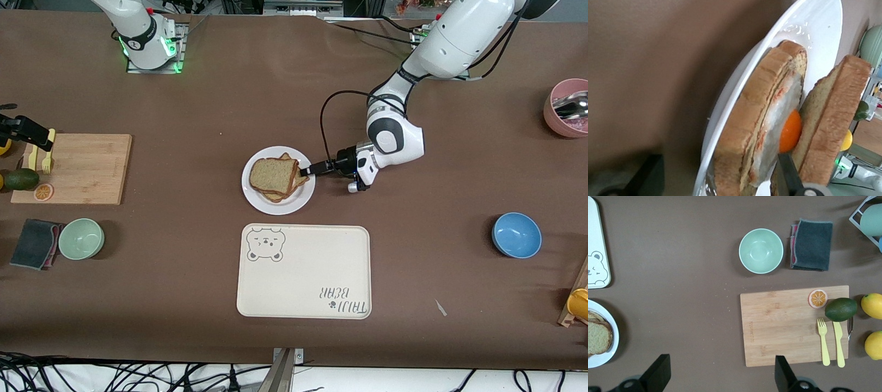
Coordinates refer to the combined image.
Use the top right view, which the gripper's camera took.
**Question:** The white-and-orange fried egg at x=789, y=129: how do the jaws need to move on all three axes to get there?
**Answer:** 48 mm to the right / 11 mm up / 34 mm forward

